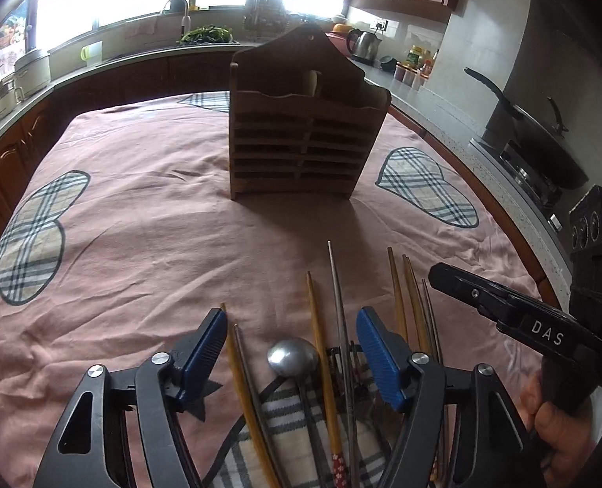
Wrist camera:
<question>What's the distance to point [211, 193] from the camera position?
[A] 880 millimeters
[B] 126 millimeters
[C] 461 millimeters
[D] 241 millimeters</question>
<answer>[D]</answer>
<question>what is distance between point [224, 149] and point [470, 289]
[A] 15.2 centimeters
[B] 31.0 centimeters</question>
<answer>[B]</answer>
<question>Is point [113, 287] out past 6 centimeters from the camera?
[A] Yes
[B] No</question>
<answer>[A]</answer>
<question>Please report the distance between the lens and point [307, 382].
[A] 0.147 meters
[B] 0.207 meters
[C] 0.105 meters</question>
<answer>[A]</answer>
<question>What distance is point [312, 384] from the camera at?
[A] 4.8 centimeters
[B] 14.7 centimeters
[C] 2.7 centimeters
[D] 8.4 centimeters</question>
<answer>[B]</answer>
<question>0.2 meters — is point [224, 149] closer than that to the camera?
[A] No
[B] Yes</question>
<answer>[A]</answer>
